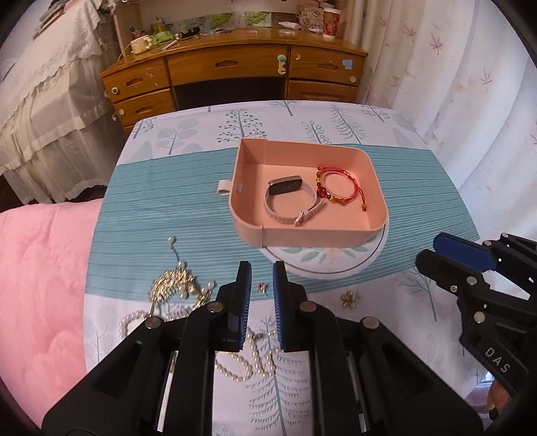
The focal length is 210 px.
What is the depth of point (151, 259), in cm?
21.9
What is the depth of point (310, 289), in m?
0.20
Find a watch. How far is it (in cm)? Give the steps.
Location: (291, 183)
Opposite edges: (270, 180), (308, 218)
Span in pixels = √((308 − 270)² + (218 − 180)²) = 54 px
Physical span ≈ 6.5 cm
Depth = focal length × physical span / span in pixels = 210 × 6.5 / 54 = 25.3 cm
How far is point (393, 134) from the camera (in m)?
0.37
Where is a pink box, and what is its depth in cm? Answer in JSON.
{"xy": [263, 161], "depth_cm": 29.2}
